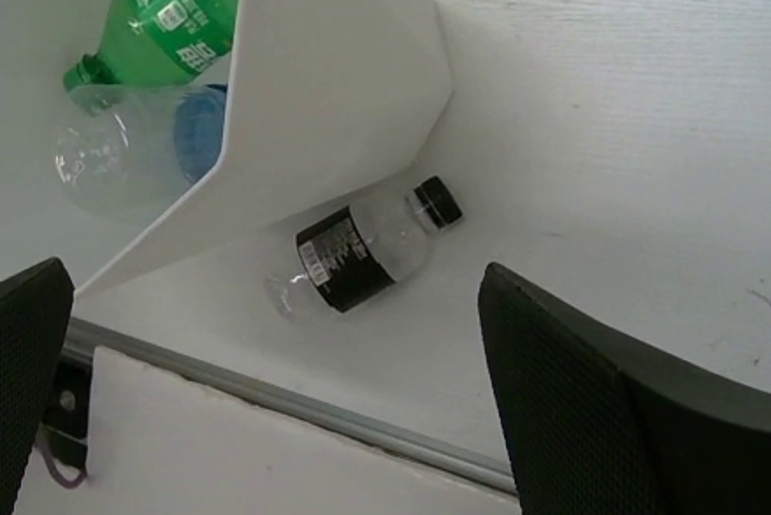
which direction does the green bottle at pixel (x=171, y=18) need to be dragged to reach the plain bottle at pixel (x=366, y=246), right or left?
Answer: right
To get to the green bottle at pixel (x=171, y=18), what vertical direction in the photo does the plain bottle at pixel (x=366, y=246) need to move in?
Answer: up
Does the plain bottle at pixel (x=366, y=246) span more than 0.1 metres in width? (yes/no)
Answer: No.
